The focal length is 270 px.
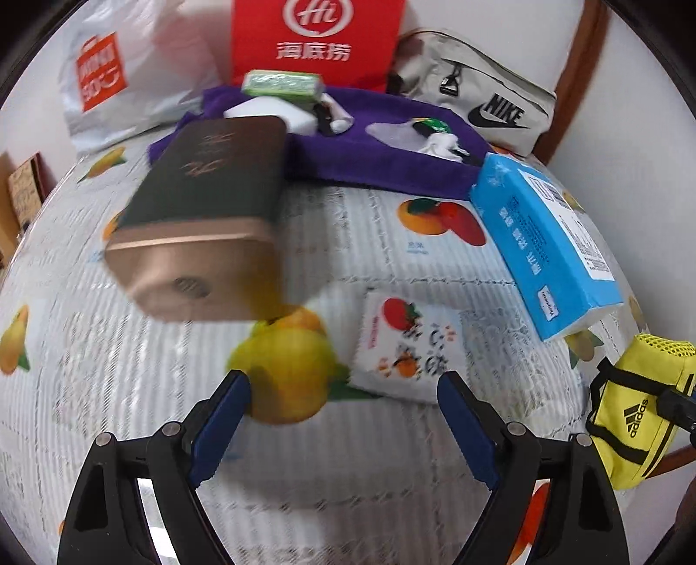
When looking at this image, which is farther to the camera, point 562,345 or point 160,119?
point 160,119

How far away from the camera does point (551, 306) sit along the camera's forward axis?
14.4 cm

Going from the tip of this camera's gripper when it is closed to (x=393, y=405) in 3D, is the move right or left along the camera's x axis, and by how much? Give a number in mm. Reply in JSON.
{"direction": "right", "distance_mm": 24}

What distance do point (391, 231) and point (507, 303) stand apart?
0.331ft

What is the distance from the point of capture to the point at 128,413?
0.307 feet

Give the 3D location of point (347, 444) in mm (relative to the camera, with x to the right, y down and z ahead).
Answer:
(2, 65, 109)

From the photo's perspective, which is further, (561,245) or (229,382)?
(561,245)

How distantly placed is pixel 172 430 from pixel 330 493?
7.3cm

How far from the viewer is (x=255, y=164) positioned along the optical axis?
0.348 feet

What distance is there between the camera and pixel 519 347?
15.1 centimetres

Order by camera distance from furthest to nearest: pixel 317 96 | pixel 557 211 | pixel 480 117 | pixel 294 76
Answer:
pixel 480 117 > pixel 317 96 > pixel 294 76 > pixel 557 211

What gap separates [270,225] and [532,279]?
0.591 feet

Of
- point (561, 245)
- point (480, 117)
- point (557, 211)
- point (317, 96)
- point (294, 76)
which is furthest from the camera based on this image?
point (480, 117)

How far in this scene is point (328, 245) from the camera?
169 millimetres

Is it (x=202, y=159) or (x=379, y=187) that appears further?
(x=379, y=187)

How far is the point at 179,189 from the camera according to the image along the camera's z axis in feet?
0.299

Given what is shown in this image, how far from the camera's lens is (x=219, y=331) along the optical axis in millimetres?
128

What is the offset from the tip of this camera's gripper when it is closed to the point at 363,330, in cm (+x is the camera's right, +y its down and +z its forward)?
(1.0, -2.0, 1.0)

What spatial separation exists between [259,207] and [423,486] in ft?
0.468

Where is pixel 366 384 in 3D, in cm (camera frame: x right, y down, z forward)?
(1.1, 4.0, 12.6)

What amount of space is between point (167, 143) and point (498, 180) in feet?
0.846

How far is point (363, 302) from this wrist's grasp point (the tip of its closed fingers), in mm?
42

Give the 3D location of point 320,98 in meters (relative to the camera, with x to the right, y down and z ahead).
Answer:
(-0.024, -0.215, 0.220)

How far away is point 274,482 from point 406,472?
61 millimetres

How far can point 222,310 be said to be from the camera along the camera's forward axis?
121mm

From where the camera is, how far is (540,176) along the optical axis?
0.185 meters

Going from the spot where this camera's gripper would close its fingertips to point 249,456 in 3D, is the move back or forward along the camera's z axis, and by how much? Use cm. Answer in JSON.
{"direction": "back", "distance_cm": 3.2}
